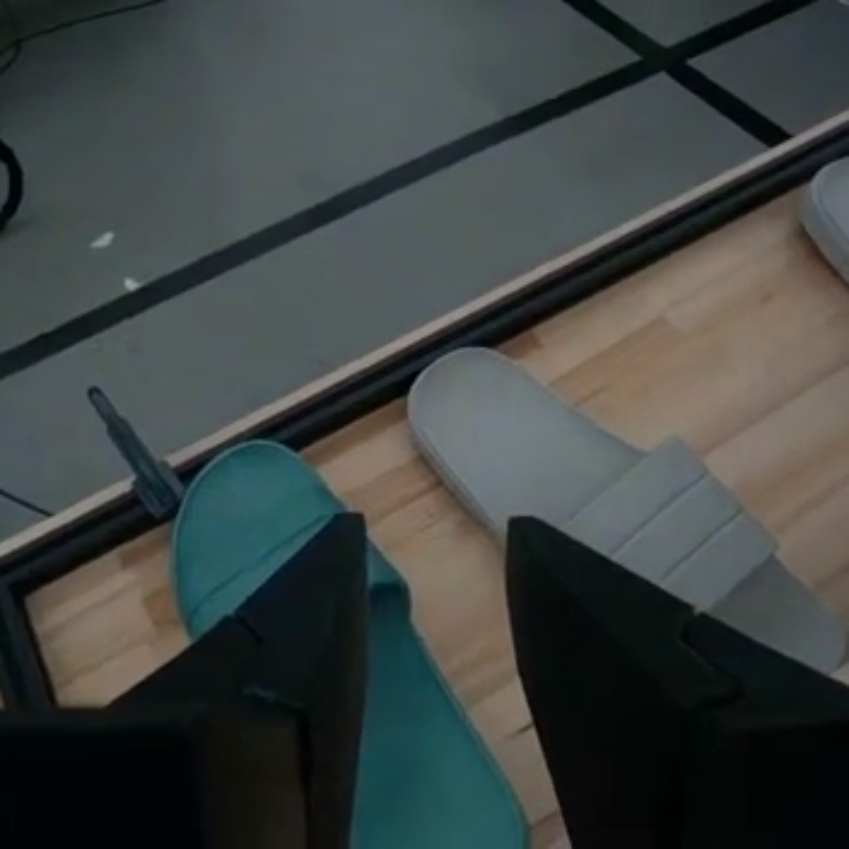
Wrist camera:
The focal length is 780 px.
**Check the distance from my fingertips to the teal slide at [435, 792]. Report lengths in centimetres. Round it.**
28cm

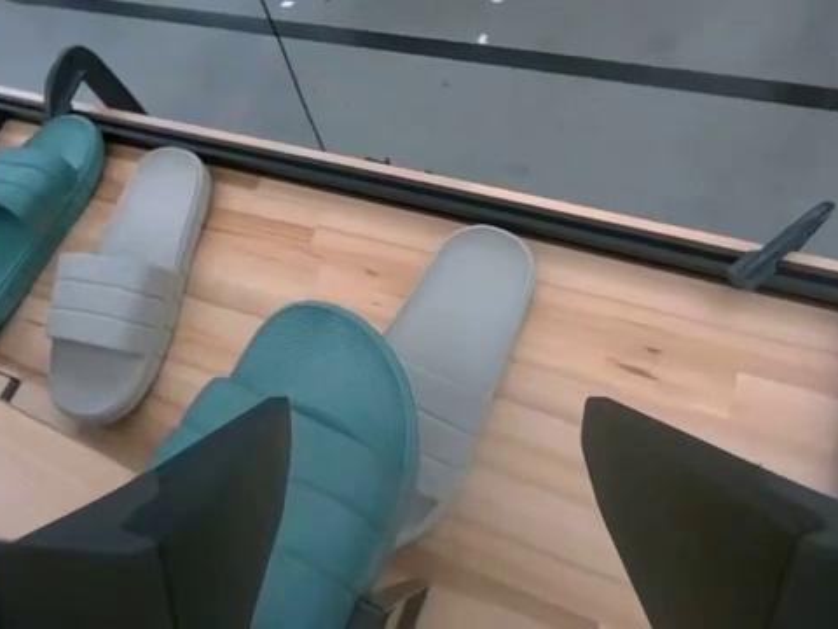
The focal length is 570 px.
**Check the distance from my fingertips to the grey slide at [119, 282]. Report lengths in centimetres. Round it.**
41cm

